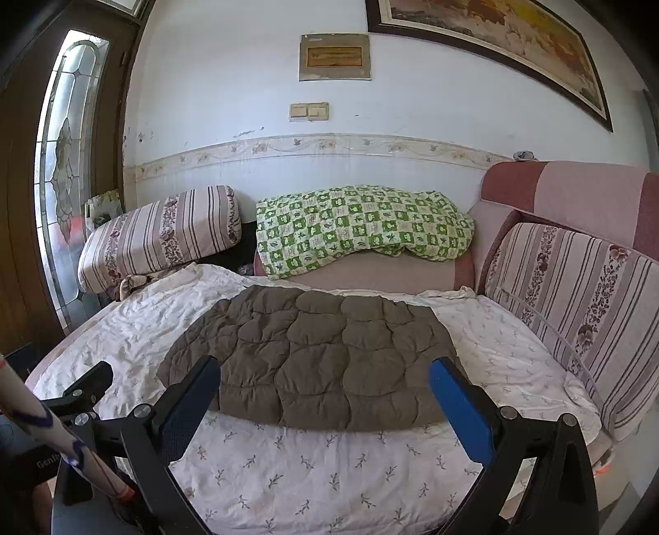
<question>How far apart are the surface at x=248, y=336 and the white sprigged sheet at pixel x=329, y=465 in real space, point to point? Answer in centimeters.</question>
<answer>Around 26.2 cm</answer>
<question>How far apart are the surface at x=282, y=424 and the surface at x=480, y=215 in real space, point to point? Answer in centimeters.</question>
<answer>Around 106.5 cm</answer>
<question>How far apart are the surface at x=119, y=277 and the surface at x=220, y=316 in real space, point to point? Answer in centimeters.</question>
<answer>Around 63.5 cm</answer>
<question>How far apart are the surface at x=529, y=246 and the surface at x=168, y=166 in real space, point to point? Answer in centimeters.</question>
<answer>Around 161.7 cm</answer>
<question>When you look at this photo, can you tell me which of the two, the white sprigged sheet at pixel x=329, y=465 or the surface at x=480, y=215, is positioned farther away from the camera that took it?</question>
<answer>The surface at x=480, y=215</answer>
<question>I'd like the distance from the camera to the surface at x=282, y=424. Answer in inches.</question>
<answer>Around 13.2 in</answer>
